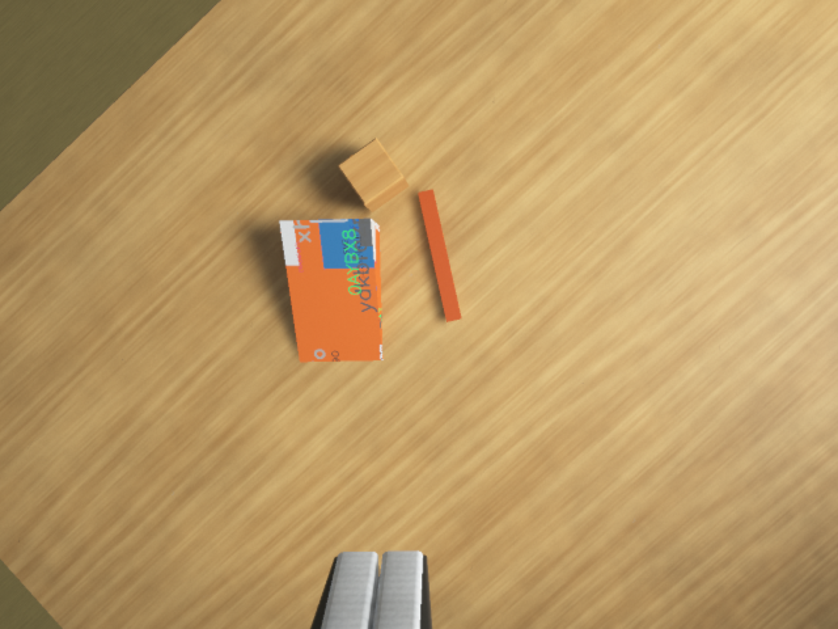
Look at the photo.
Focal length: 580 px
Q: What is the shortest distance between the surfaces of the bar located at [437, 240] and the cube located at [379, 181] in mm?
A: 9
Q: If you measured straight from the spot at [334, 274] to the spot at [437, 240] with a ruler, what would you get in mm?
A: 78
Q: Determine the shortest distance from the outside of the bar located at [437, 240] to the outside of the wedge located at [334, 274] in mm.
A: 33
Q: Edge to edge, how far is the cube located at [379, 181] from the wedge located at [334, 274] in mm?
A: 10
